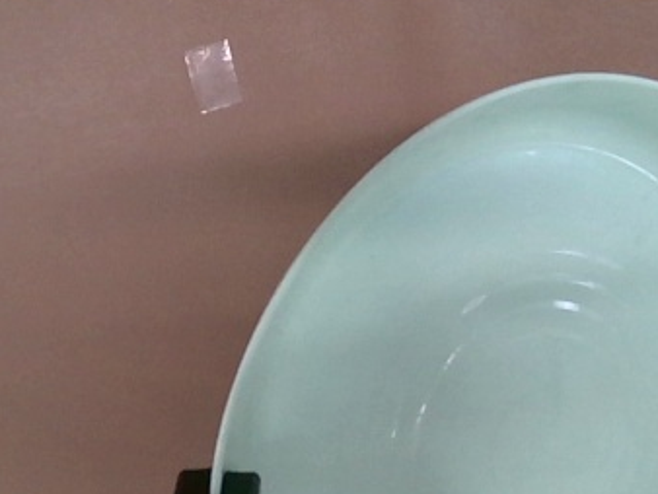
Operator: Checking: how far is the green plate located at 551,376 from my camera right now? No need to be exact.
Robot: About 18 cm
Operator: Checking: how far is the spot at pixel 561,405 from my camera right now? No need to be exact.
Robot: About 18 cm
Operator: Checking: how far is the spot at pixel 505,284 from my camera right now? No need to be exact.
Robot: About 18 cm
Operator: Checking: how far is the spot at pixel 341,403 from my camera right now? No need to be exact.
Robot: About 18 cm
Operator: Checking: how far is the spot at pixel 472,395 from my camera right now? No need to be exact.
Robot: About 18 cm
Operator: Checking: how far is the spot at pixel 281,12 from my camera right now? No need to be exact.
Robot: About 32 cm
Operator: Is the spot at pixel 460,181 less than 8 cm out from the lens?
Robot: Nope
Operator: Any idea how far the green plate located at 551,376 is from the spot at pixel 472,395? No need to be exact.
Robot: About 2 cm
